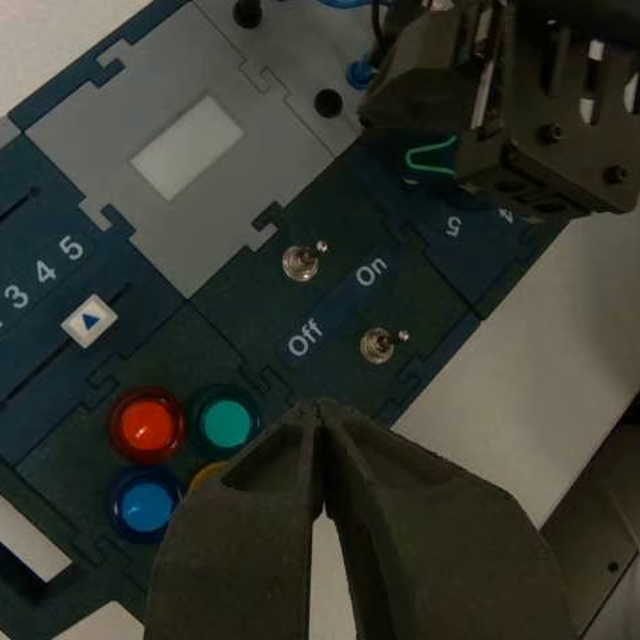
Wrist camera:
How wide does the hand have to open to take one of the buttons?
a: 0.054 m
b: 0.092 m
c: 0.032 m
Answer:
c
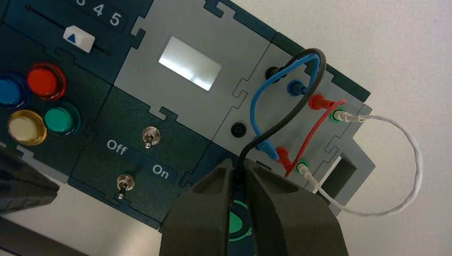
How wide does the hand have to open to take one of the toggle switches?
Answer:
0.017 m
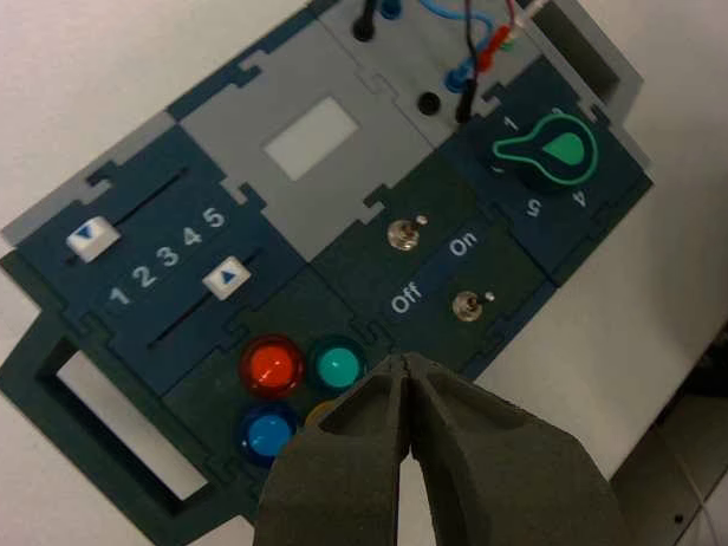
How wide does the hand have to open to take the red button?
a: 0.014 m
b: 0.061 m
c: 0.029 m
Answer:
c
